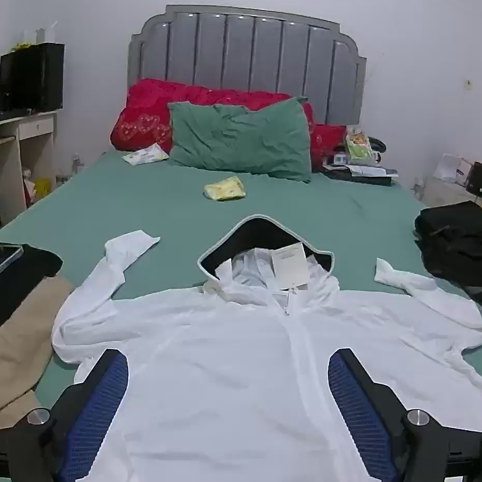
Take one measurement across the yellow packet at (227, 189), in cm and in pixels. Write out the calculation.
Actual size ≈ 12.3 cm
Endpoints: (205, 196), (243, 185)
Size in pixels = √((243 - 205)² + (196 - 185)²) = 40 px
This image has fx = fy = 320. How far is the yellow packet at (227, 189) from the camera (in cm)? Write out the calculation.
Distance = focal length · actual size / size in pixels = 320 · 12.3 / 40 = 98.4 cm
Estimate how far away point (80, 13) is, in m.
1.391
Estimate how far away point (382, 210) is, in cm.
102.5
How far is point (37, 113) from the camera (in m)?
1.439
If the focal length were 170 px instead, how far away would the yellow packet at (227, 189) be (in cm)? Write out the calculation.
Distance = focal length · actual size / size in pixels = 170 · 12.3 / 40 = 52.3 cm
